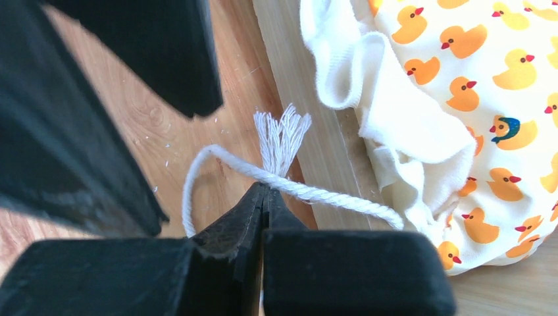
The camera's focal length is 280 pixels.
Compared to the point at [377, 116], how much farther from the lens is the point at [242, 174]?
13.1 cm more distance.
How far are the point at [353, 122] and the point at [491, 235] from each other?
roughly 7.6 cm
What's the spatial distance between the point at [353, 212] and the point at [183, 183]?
Close to 13.4 cm.
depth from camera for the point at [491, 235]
Around 11.9 cm.
